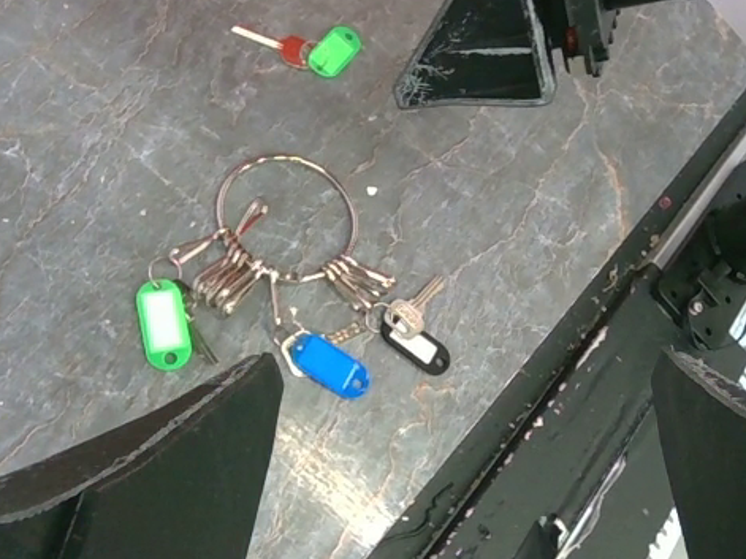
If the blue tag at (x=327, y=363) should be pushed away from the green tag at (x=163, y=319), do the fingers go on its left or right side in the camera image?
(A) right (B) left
(B)
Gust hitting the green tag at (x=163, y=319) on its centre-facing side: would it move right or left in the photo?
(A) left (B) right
(A)
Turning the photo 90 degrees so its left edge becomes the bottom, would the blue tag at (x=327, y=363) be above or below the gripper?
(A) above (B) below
(B)
